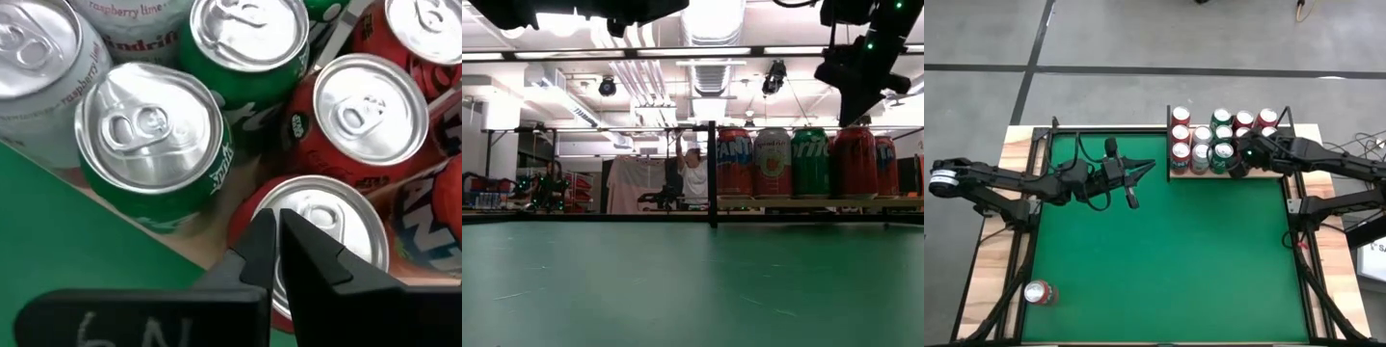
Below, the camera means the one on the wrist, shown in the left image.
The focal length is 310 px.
Operator: From the camera, how far is the point at (395, 37)?
(1) 685mm
(2) 313mm
(3) 143mm
Robot: 3
Operator: From the camera, how far is the point at (284, 15)?
(1) 267mm
(2) 137mm
(3) 36mm
(4) 70mm
Robot: 2
Operator: From the camera, how far is the red can at (332, 217)?
(1) 67mm
(2) 187mm
(3) 112mm
(4) 312mm
Robot: 3
Operator: From the camera, how far is the point at (158, 175)?
(1) 55mm
(2) 113mm
(3) 27mm
(4) 233mm
Robot: 2
Operator: From the camera, how far is the point at (184, 154)?
(1) 525mm
(2) 246mm
(3) 115mm
(4) 54mm
Robot: 3
Operator: From the camera, how far is the point at (287, 49)?
(1) 1131mm
(2) 271mm
(3) 133mm
(4) 554mm
Robot: 3
Operator: Which is farther from the spot the photo was taken from, the point at (256, 301) or the point at (377, 73)?
(1) the point at (256, 301)
(2) the point at (377, 73)
Robot: 2
Operator: Please compute the straight-line distance between the point at (256, 301) and the red can at (332, 217).
(1) 21mm
(2) 42mm
(3) 84mm
Robot: 3
